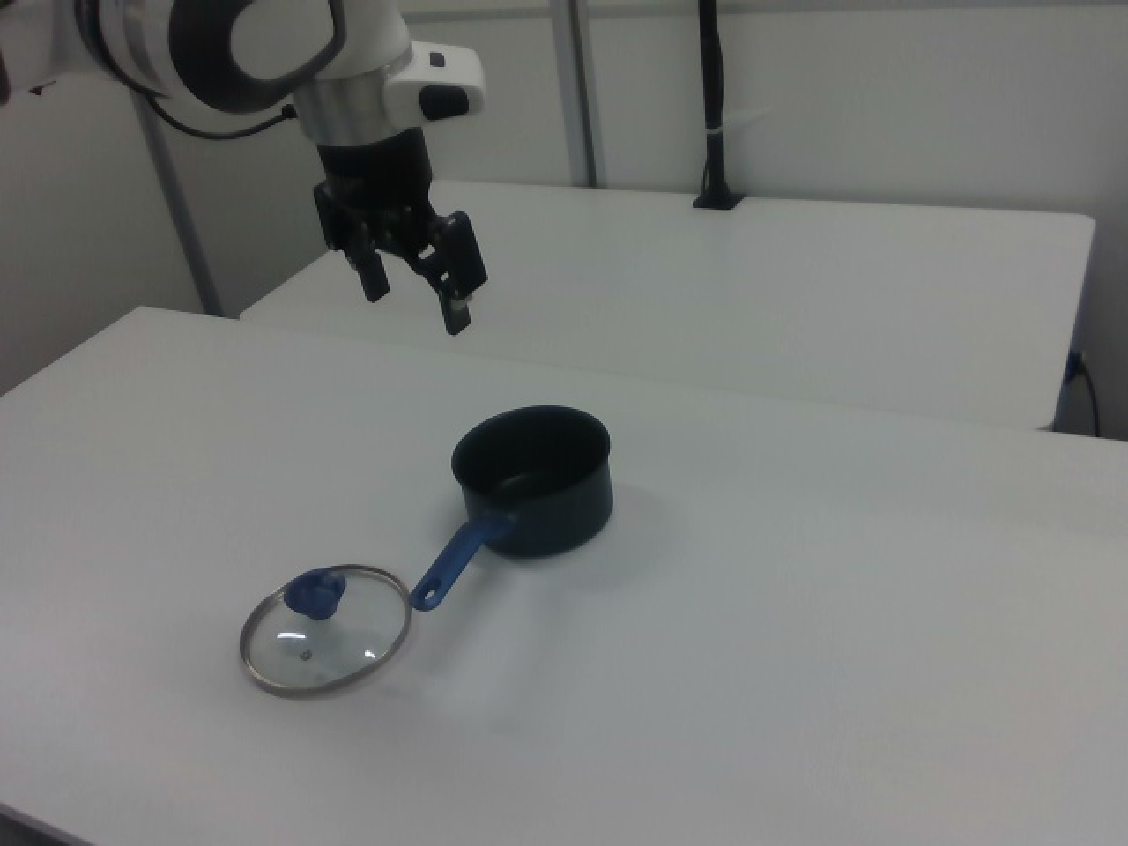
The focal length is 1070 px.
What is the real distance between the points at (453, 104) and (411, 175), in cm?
6.2
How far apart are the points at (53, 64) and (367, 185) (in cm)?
20.4
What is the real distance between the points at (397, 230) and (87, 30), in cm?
23.8
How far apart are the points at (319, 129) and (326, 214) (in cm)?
12.6
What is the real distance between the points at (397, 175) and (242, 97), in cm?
14.4
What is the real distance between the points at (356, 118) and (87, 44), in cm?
16.5
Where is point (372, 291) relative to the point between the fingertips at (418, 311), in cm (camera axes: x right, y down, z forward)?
-3.9, -1.7, 1.3
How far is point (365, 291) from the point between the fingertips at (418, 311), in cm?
4.9
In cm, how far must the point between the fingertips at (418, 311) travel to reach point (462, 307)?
6.1
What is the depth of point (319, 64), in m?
0.651
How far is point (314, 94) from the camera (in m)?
0.696
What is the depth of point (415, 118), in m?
0.719
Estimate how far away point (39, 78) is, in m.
0.642
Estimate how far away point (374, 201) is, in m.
0.752
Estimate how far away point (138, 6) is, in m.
0.601
